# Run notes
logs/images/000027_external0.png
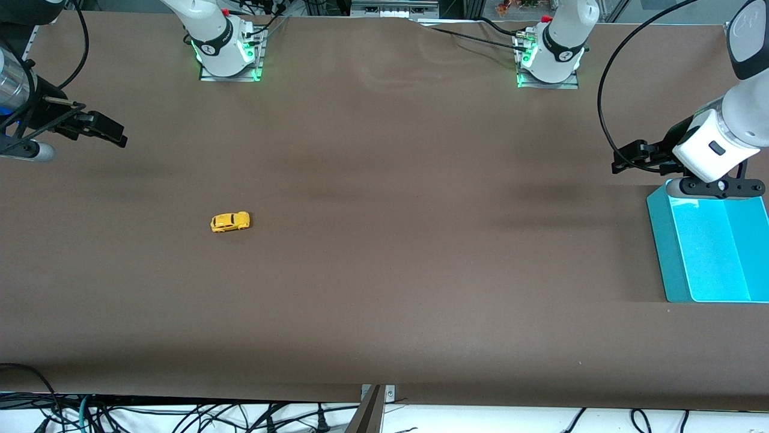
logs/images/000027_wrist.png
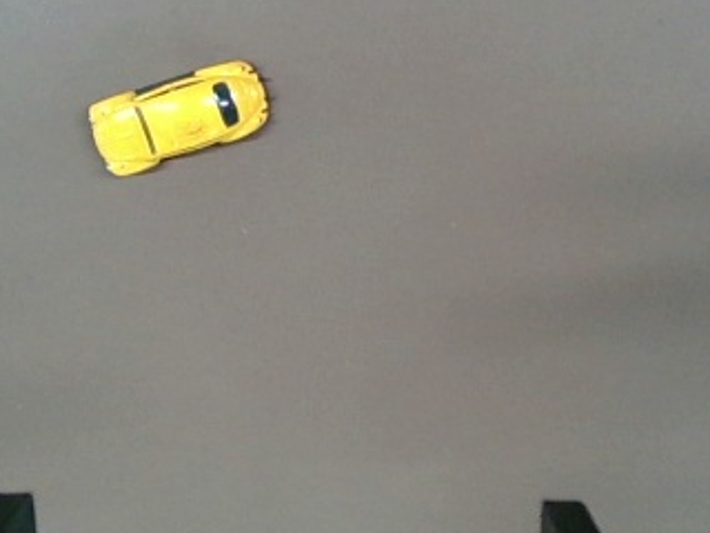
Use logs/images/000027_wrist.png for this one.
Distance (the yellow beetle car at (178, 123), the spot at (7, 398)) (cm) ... 23.4
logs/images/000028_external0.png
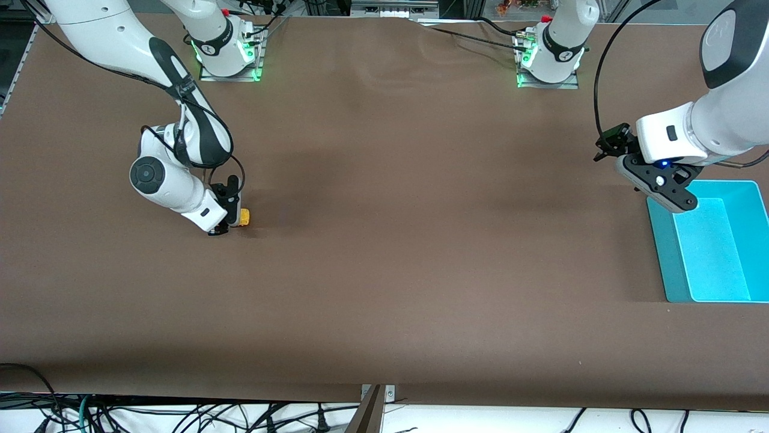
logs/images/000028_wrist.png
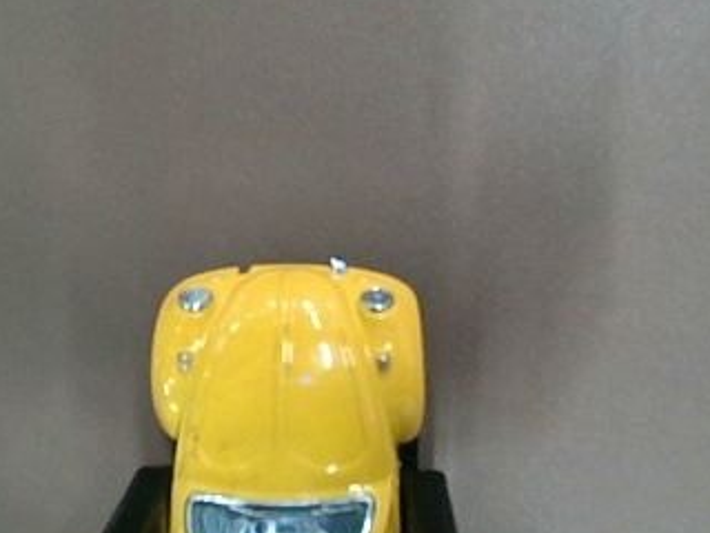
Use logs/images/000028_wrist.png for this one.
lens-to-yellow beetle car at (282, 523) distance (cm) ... 13.4
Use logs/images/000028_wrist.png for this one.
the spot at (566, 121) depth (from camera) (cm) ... 15.1
